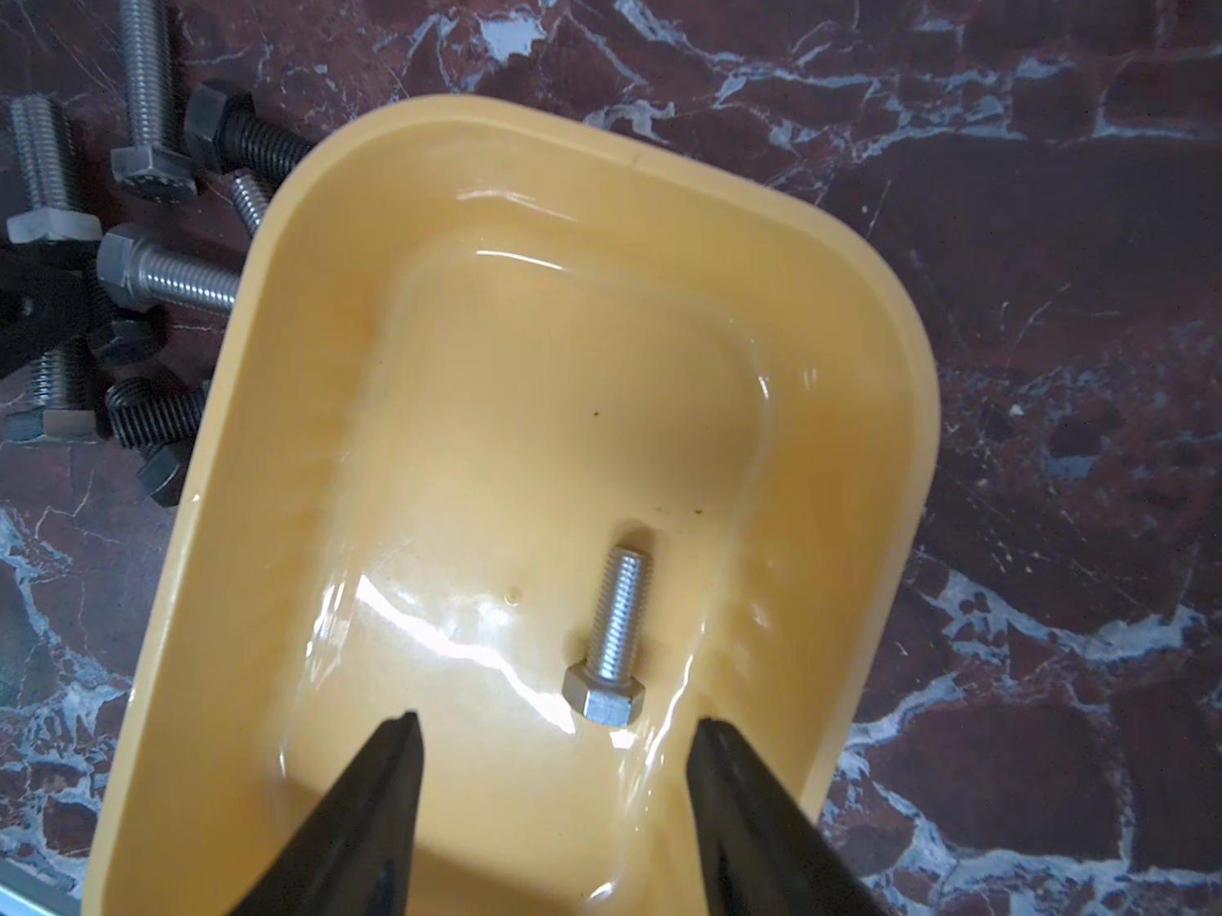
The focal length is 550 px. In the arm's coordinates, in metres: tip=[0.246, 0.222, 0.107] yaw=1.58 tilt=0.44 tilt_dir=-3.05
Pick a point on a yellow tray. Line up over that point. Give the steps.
Yellow tray: at (882, 409)
Where the gripper would land: (565, 574)
Gap right in the image ≈ 0.078 m
Gap up in the image ≈ 0.054 m
Image right, in the arm's axes = (cos(yaw), sin(yaw)) = (cos(1.58), sin(1.58)) = (-0.009, 1.000)
Image up, in the arm's axes = (-sin(yaw), cos(yaw)) = (-1.000, -0.009)
Move = gap right · image right + gap up · image up = 0.078 · (-0.009, 1.000) + 0.054 · (-1.000, -0.009) = (-0.055, 0.078) m
Target = tip + move = (0.246, 0.222) + (-0.055, 0.078) = (0.191, 0.300) m
Length of the move = √((-0.055)² + 0.078²) = 0.095 m
Lined up before moving (within 0.02 m)? 0.095 ≥ 0.02, so no
